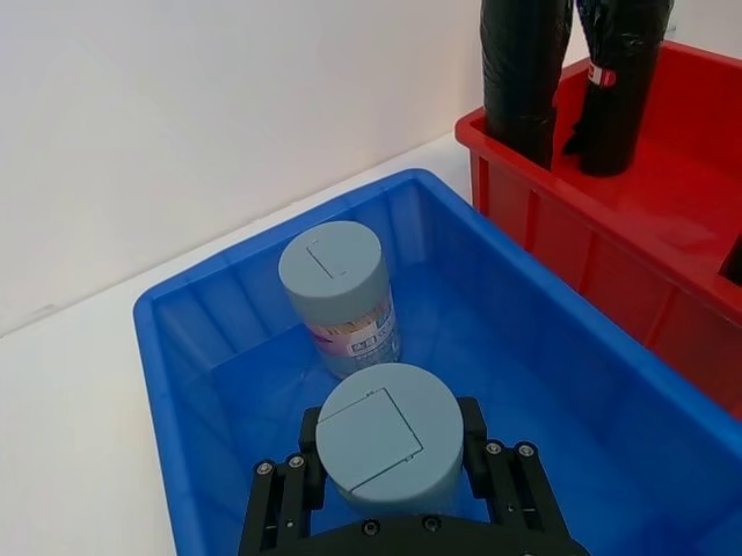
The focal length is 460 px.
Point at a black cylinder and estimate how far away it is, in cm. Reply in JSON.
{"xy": [524, 31], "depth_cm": 22.3}
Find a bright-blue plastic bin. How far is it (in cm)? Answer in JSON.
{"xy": [642, 456], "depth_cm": 18.5}
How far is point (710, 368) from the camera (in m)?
0.21
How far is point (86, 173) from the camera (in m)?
0.29
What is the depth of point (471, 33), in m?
0.37
